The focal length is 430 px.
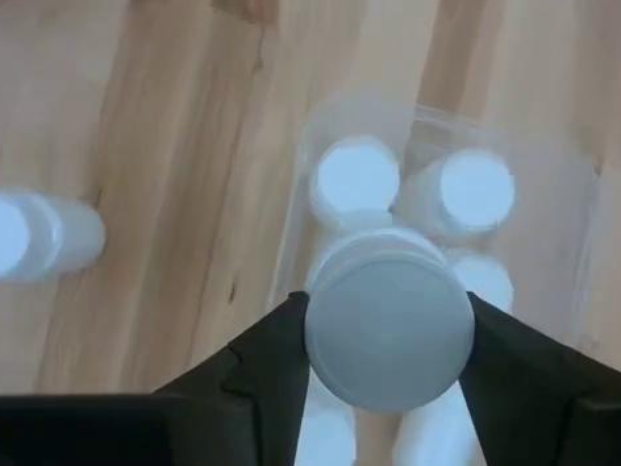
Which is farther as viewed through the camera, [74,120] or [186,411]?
[74,120]

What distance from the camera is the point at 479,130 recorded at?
0.260 m

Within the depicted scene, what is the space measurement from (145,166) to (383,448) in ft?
0.712

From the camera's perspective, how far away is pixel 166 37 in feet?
0.816

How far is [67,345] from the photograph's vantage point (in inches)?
9.63

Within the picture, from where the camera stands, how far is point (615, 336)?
0.265 meters

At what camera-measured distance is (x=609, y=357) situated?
265mm

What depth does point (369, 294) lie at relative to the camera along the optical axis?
0.286ft

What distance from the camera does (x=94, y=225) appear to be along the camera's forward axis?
0.233m

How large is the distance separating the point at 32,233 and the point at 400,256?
160 millimetres

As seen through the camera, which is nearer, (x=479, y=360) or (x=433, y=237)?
(x=479, y=360)

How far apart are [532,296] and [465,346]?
20.6 cm

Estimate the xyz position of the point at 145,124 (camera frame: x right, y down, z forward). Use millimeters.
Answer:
(-93, -61, 248)

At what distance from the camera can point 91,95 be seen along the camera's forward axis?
0.246m

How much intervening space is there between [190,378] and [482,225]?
6.01 inches

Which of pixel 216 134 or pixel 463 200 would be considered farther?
pixel 216 134

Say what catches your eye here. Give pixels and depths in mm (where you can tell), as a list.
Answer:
- white pill bottle (388, 319): 88 mm
- clear basket (550, 158)

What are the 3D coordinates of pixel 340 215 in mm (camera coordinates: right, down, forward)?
(13, -7, 181)
